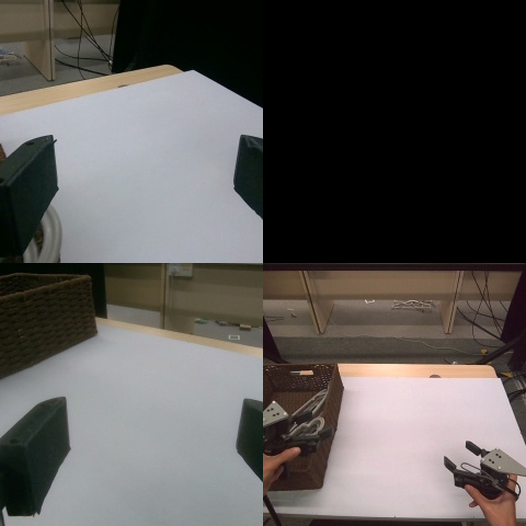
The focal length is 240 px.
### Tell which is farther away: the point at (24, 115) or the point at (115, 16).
I think the point at (115, 16).

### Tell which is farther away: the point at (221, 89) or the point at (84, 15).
I think the point at (84, 15).

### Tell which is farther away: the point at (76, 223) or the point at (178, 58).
I think the point at (178, 58).

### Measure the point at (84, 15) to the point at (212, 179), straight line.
Around 64.4 in.

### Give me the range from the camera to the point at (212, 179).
Roughly 15.4 in from the viewpoint.

